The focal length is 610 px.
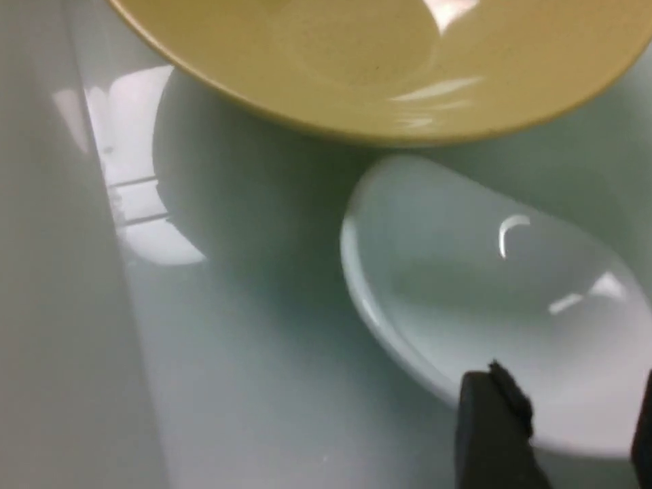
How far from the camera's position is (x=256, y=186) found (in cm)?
29.1

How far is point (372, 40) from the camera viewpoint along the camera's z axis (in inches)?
12.17

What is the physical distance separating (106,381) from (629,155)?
0.881ft

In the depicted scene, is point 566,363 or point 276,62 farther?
point 276,62

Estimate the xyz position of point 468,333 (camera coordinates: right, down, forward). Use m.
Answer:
(0.061, 0.038, 0.261)

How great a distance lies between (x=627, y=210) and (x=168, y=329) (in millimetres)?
222

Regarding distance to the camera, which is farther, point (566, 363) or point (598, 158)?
point (598, 158)

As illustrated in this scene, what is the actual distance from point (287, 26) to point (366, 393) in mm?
184

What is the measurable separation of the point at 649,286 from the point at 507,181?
0.265ft

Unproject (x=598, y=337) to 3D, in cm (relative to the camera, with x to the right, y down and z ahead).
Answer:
(11.1, 3.8, 24.7)

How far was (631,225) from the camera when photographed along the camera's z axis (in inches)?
11.54

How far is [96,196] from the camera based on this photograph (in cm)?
28.5

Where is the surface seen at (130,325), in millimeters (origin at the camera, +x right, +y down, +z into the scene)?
(-82, 34, 260)

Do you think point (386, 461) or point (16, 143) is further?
point (16, 143)

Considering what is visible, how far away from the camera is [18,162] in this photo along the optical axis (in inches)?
11.43

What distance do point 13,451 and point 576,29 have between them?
27.7 cm

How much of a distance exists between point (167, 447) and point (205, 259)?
0.08 meters

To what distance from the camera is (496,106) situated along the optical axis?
23.6 centimetres

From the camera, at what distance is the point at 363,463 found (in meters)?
0.24

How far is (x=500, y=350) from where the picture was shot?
258mm

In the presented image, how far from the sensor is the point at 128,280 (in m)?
0.27
